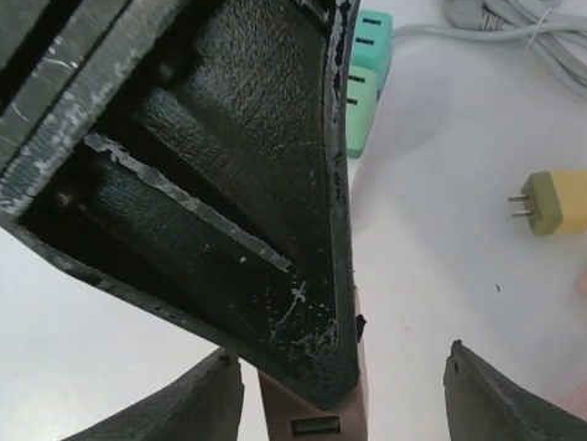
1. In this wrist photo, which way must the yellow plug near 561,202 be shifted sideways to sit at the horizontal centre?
left
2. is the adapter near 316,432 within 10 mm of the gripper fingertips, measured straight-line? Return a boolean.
false
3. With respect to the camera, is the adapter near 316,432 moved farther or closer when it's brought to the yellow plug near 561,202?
farther
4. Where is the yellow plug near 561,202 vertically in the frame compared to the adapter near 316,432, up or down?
up
